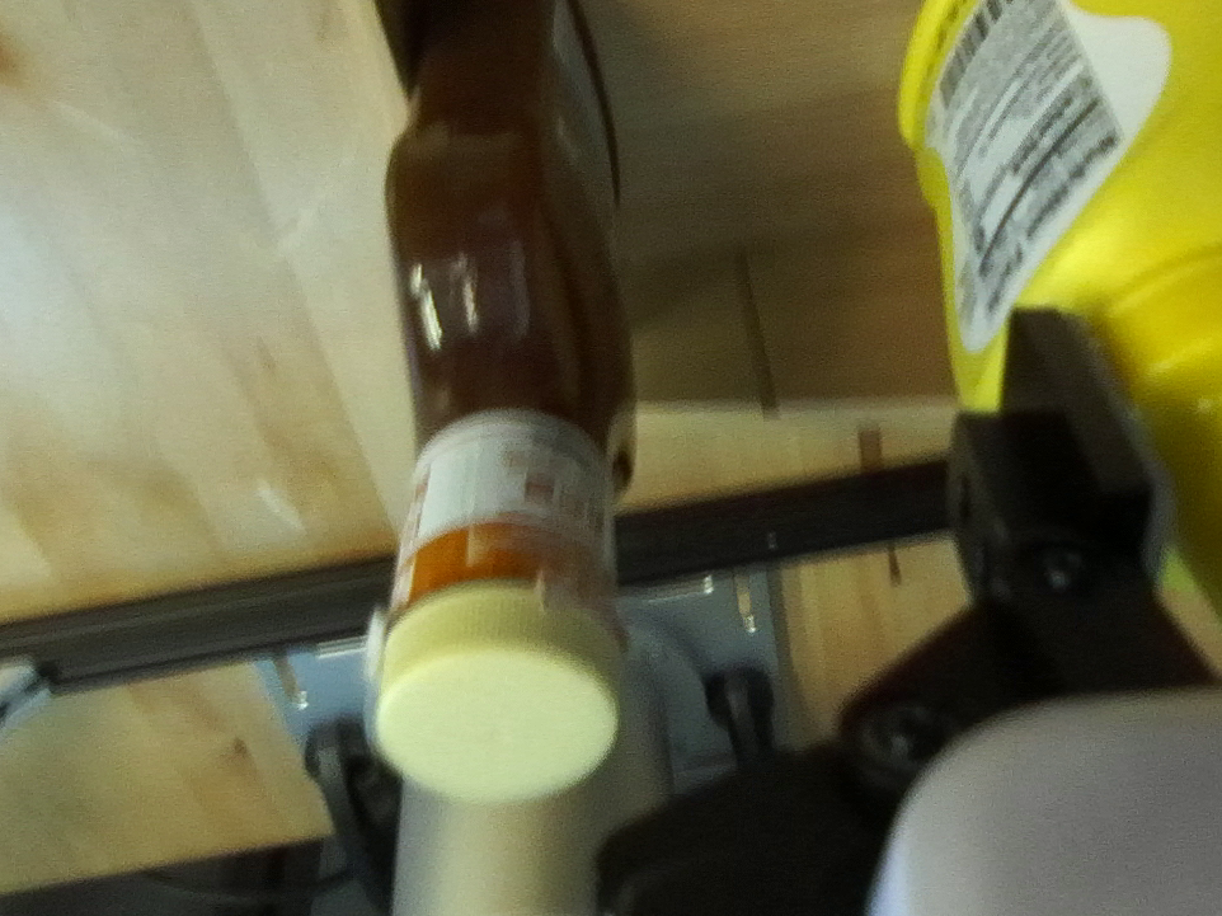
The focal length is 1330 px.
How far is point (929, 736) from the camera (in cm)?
10.8
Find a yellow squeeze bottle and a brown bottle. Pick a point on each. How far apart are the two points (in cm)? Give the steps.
Yellow squeeze bottle: pixel (1146, 103), depth ≈ 16.2 cm
Brown bottle: pixel (493, 713), depth ≈ 20.4 cm
Offset across the image ≈ 12.1 cm
Depth offset = 20.4 - 16.2 = 4.2 cm
Total distance = √(offset across the image² + depth offset²) = √(12.1² + 4.2²) = 12.8 cm
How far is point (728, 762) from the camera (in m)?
0.52
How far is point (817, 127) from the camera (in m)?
0.37
